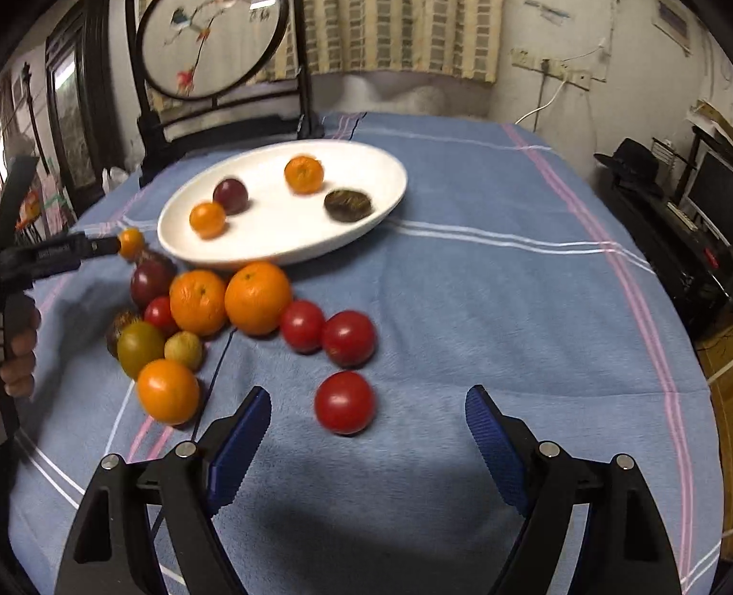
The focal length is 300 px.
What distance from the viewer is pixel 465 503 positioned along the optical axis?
4.19 inches

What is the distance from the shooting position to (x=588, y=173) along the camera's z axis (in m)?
0.908

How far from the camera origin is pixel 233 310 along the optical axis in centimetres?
16.5

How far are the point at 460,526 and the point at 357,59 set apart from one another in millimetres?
1183

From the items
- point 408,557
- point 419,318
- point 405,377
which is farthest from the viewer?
point 419,318

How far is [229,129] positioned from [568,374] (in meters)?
0.580

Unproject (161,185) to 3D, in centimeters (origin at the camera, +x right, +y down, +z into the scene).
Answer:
(-35.6, -20.1, 39.5)

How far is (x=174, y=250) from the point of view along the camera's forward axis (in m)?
0.196

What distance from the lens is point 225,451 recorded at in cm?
6.8

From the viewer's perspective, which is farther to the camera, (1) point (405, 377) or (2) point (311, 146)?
(2) point (311, 146)

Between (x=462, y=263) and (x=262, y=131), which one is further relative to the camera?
(x=262, y=131)

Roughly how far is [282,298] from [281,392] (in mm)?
56

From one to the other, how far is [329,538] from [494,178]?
402 mm

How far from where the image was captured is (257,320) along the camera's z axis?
0.545ft

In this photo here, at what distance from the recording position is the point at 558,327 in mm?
175

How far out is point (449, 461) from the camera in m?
0.122

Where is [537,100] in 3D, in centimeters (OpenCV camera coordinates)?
(63.5, -75.6, 78.4)

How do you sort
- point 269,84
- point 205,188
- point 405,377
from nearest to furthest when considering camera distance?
point 405,377 → point 205,188 → point 269,84

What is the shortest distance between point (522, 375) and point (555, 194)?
0.278 meters

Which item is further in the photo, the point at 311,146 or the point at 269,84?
the point at 269,84

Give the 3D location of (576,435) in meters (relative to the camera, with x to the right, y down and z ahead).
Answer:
(0.115, 0.074, 0.117)

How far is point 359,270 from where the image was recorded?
220mm

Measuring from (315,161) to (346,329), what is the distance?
8.84 inches
